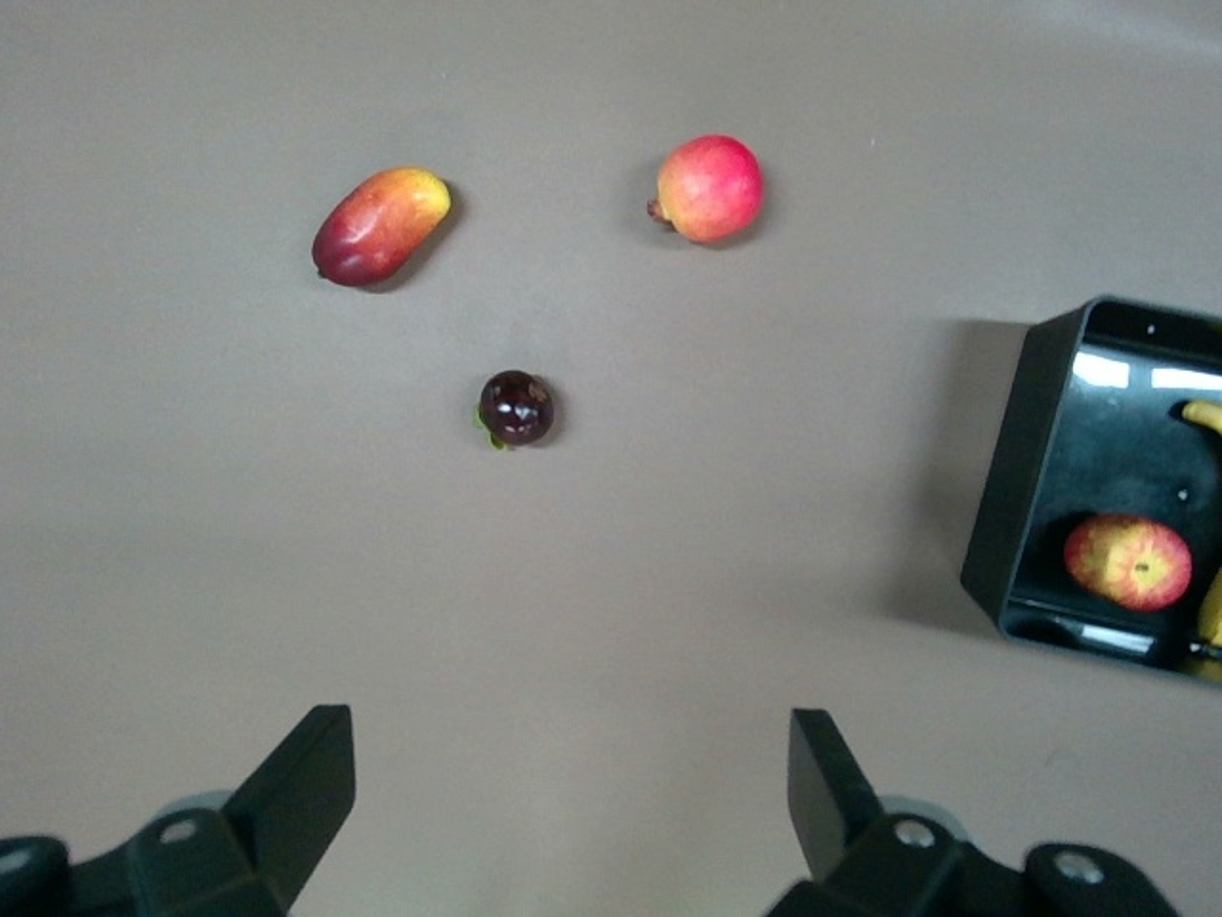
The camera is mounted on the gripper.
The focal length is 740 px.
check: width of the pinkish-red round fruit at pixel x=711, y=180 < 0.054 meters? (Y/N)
N
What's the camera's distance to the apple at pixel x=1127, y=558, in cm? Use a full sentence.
The apple at pixel x=1127, y=558 appears at a camera distance of 53 centimeters.
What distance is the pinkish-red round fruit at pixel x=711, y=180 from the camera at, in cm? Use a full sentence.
The camera sees the pinkish-red round fruit at pixel x=711, y=180 at a depth of 53 centimeters.
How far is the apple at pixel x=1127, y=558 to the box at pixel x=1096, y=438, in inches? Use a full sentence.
The box at pixel x=1096, y=438 lies at a distance from the apple at pixel x=1127, y=558 of about 4 inches.
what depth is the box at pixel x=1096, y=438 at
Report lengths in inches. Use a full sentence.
Seen from the camera, the box at pixel x=1096, y=438 lies at a depth of 23 inches.
